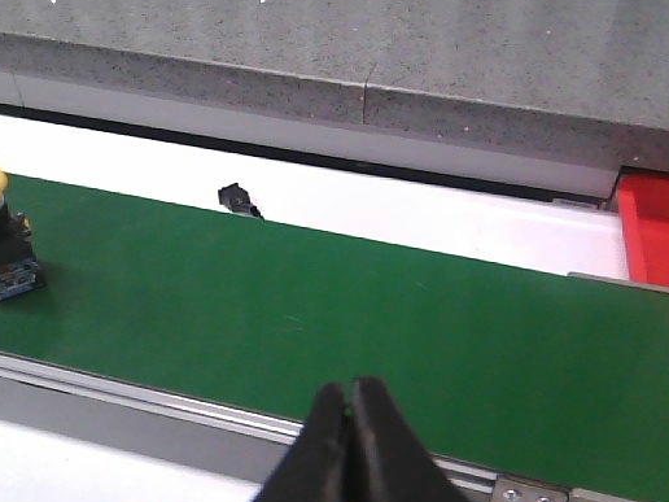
Question: What's the depth of the spot at <154, 375> in this frame (m)?
Answer: 0.339

Question: the spot at <21, 144> further than 0.3 meters from cam
Yes or no?
Answer: yes

Question: Please determine how far apart the spot at <99, 501> and the spot at <154, 375> are. Report lengths in m.
Answer: 0.085

Question: Taking the spot at <99, 501> as the reference, how far behind it is the spot at <374, 53> in depth (m)?
Answer: 0.217

